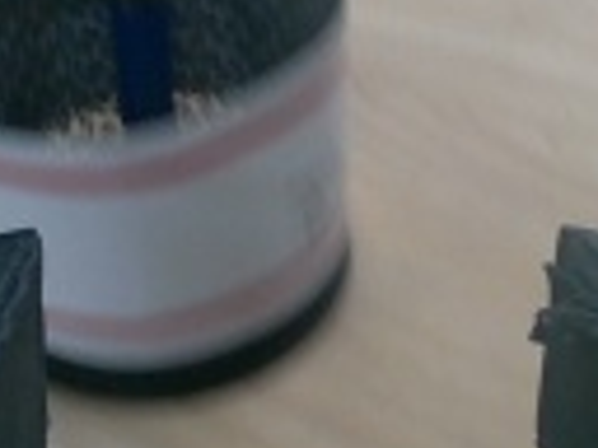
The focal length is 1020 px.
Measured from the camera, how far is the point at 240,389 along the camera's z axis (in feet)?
0.665

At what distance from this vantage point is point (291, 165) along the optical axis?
0.179 metres

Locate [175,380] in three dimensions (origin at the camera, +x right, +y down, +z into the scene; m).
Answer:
(-0.024, 0.030, 0.196)

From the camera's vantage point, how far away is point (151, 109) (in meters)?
0.156

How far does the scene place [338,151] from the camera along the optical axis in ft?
0.647

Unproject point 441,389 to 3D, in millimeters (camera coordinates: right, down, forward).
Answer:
(27, 33, 201)

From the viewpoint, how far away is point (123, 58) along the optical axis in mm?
150

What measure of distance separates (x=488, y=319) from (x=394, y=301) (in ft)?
0.064

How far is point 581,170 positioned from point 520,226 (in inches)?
0.99

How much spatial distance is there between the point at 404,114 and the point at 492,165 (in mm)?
30

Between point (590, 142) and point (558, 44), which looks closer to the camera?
point (590, 142)

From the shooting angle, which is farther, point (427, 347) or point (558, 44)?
point (558, 44)

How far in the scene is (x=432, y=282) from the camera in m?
0.222

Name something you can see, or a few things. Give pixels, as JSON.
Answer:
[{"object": "black mesh pen cup", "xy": [119, 63]}]

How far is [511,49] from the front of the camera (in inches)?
11.23

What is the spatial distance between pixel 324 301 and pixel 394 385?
0.023 m

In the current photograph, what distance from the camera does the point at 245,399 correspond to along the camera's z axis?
0.201m
